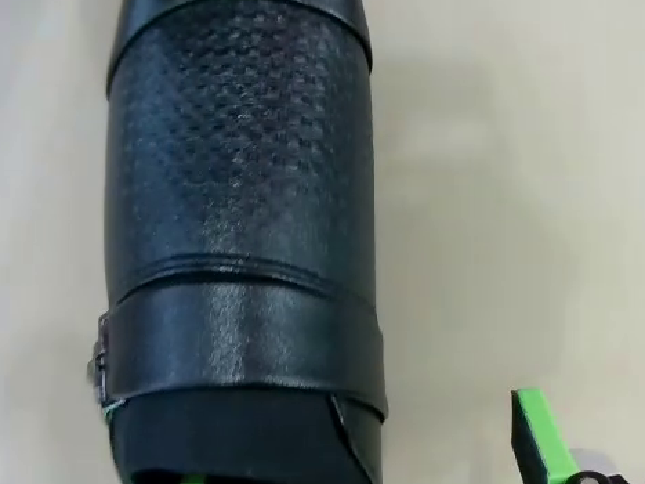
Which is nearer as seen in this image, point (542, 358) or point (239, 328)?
point (239, 328)

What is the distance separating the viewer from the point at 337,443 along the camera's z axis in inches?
3.97

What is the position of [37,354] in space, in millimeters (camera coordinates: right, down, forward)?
(-128, 48, 195)

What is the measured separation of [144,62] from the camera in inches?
4.84

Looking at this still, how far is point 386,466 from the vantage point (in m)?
0.202

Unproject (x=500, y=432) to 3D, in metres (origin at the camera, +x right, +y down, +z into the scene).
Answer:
(0.076, 0.082, 0.196)

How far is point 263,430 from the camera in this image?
97 mm

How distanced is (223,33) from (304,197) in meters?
0.047

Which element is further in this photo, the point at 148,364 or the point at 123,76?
the point at 123,76

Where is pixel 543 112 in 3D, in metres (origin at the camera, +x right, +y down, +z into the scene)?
(0.080, -0.048, 0.167)

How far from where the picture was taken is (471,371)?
0.625 ft

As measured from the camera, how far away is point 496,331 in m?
0.186

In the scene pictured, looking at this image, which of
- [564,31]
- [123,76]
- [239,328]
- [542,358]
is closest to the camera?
[239,328]

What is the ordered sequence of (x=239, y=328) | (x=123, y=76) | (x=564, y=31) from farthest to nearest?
1. (x=564, y=31)
2. (x=123, y=76)
3. (x=239, y=328)

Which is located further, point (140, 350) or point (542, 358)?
point (542, 358)

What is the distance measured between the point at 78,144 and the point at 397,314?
0.138 metres

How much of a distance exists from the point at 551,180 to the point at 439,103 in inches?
2.01

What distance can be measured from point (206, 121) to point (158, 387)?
0.204ft

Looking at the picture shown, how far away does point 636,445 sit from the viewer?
198mm

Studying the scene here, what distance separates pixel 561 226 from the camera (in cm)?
17.6

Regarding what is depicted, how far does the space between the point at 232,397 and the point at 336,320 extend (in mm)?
29

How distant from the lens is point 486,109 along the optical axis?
16.8 centimetres

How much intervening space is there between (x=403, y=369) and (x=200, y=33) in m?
0.141
